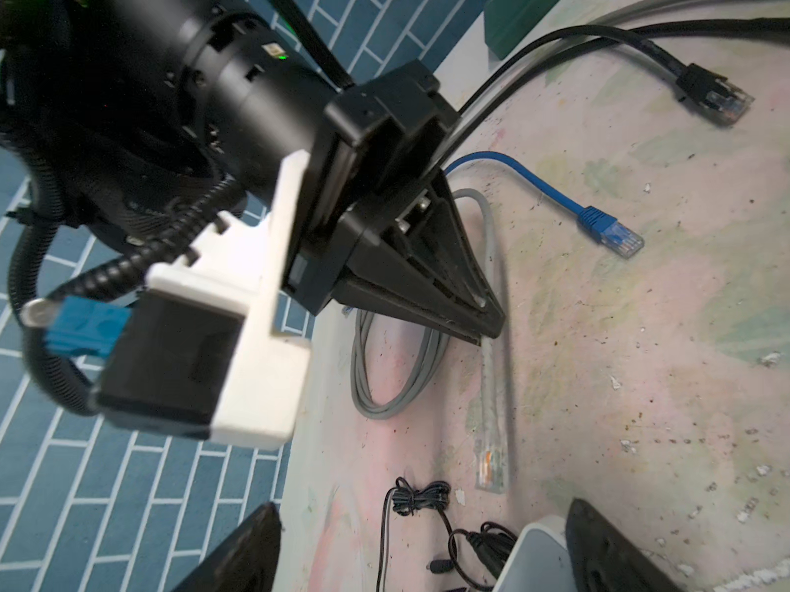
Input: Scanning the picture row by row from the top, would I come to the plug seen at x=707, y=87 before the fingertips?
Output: yes
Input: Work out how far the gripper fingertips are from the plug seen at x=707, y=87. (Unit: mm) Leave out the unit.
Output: 253
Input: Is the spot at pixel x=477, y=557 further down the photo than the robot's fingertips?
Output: yes
